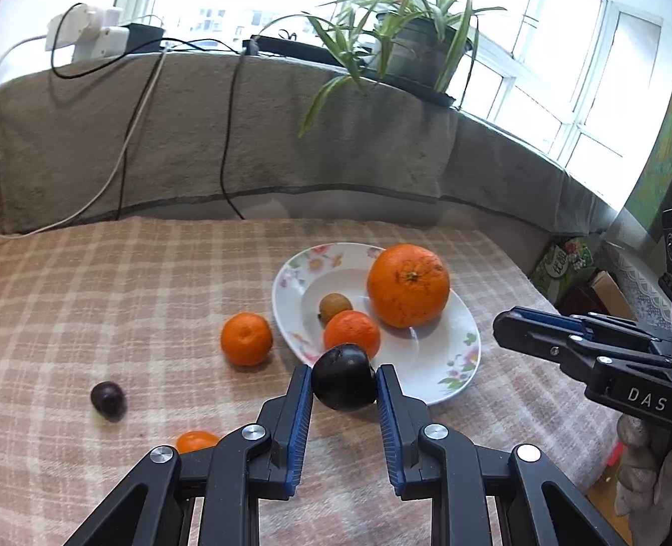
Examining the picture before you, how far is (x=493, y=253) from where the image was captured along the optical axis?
0.469 metres

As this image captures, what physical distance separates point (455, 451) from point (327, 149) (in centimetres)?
36.7

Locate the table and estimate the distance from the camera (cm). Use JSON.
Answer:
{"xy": [100, 302], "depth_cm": 20.7}

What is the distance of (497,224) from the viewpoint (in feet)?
1.919

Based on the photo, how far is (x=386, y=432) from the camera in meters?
0.086

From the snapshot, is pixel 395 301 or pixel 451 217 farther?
pixel 451 217

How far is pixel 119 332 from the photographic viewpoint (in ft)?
0.634

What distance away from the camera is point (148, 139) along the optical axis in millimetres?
275

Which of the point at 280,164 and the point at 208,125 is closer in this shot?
the point at 208,125

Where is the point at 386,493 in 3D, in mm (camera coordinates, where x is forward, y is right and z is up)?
(151, 30, -133)

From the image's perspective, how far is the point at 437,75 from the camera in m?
0.335

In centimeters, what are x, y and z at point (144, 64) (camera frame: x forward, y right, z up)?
(21.9, -19.9, 22.1)

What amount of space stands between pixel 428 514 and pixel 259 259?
26.9cm

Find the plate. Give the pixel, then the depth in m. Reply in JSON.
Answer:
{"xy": [299, 322], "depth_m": 0.227}

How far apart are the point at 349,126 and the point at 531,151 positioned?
382 millimetres

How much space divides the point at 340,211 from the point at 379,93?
0.580 feet

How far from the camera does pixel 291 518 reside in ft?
0.420

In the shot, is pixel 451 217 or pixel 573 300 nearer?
pixel 451 217

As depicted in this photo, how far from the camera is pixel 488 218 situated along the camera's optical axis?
562mm

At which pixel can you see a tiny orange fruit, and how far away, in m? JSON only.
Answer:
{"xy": [196, 441], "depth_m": 0.134}

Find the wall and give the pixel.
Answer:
(83, 137)
